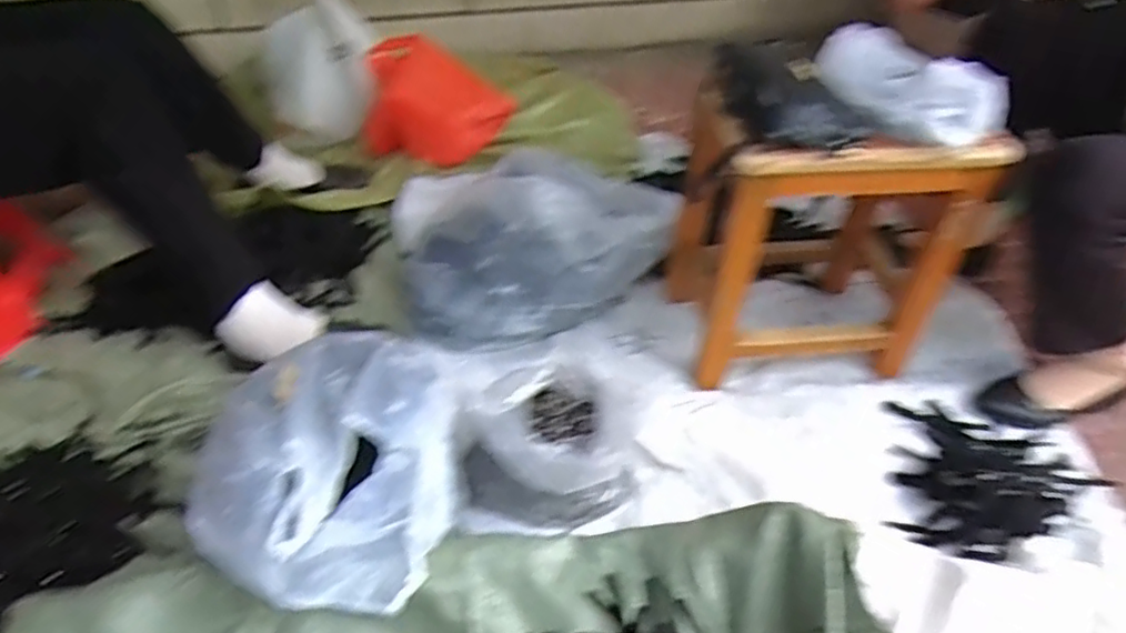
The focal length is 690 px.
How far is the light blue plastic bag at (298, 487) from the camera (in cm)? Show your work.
Edge pixels: (339, 332), (339, 611)
Real size: about 31.7 cm
Size in pixels = 611 - 332 = 279 px
Depth = focal length * real size / size in pixels = 690 * 31.7 / 279 = 78.4 cm
